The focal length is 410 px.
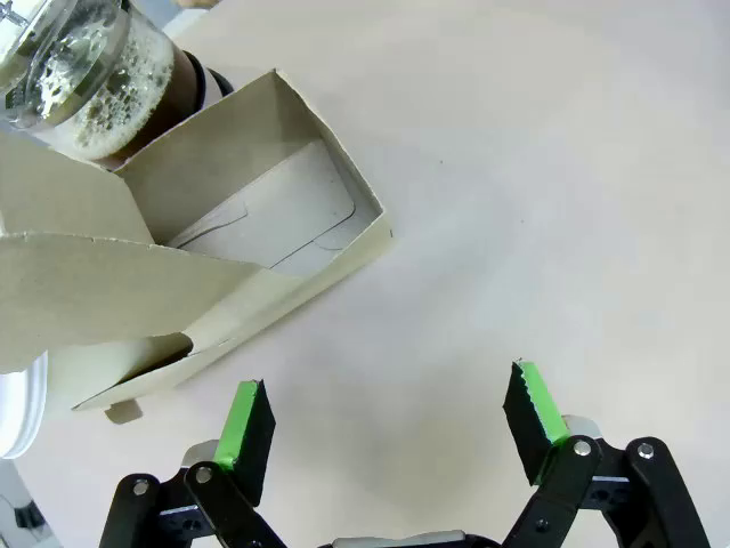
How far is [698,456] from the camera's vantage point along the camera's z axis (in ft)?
0.661

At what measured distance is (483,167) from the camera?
23.7 cm

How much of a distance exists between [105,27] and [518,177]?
235mm

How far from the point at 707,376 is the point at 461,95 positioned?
9.94 inches

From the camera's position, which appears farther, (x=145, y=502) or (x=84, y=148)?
(x=84, y=148)

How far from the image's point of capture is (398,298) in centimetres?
23.9

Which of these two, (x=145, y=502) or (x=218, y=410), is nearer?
(x=145, y=502)

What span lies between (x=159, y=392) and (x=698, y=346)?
0.369 metres

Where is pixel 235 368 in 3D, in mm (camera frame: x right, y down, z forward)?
(-82, 56, 251)

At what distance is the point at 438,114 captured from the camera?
243 millimetres

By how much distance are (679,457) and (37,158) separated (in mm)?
375

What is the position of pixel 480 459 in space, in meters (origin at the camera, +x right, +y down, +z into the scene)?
(0.070, 0.108, 0.226)

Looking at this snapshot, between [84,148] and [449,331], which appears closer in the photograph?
[84,148]

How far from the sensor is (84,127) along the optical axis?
15.9cm

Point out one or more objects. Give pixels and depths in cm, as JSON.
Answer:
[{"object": "bare bench", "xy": [548, 171], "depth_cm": 23.1}, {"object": "cardboard carrier", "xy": [268, 217], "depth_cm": 25.3}]

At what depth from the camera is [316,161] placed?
0.251m

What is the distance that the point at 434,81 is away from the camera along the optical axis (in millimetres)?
244

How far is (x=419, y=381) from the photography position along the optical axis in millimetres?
235
